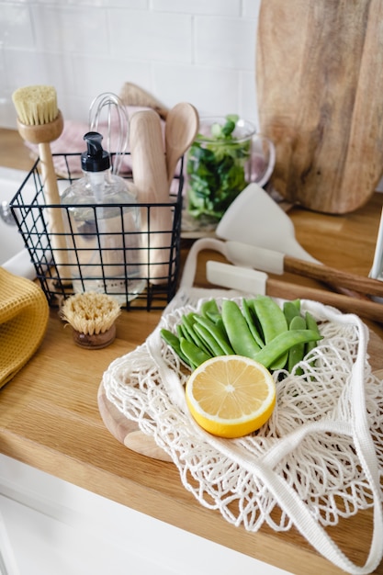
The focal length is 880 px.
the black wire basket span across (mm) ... 211
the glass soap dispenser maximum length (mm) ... 202
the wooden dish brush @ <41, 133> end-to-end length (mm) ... 229
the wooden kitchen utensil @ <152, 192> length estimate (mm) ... 202
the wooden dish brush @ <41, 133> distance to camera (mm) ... 1004
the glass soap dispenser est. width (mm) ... 84
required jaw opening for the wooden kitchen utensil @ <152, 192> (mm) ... 37
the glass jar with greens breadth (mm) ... 106
